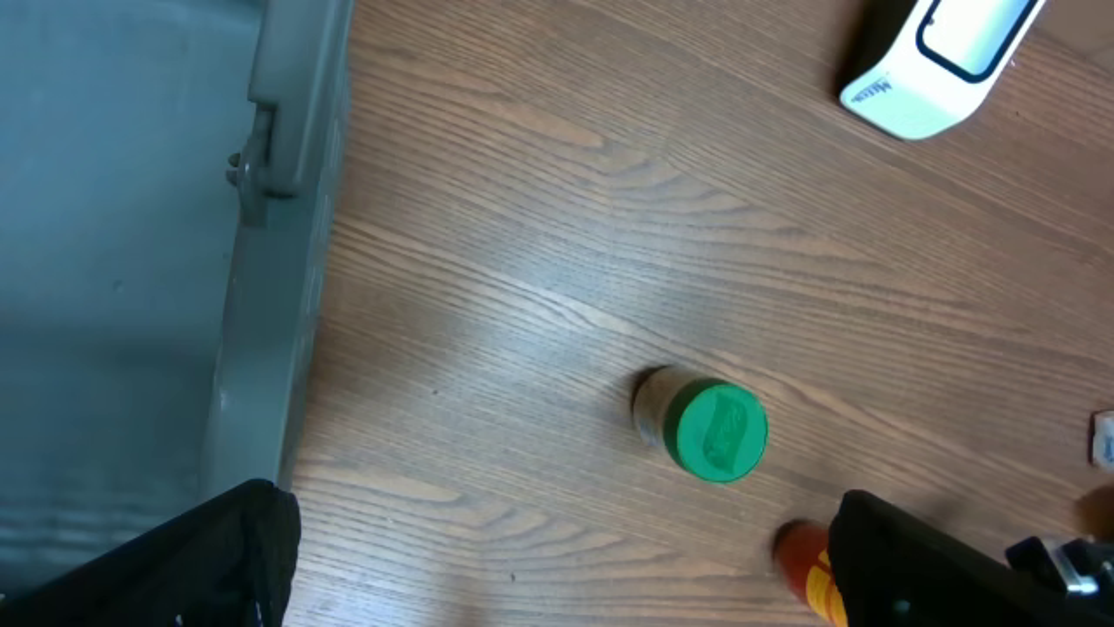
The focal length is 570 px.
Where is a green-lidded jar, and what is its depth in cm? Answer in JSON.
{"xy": [698, 415], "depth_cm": 36.0}
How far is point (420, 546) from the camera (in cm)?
41.1
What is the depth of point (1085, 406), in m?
0.540
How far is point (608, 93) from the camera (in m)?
0.424
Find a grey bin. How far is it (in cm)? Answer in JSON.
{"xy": [164, 260], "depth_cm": 35.9}
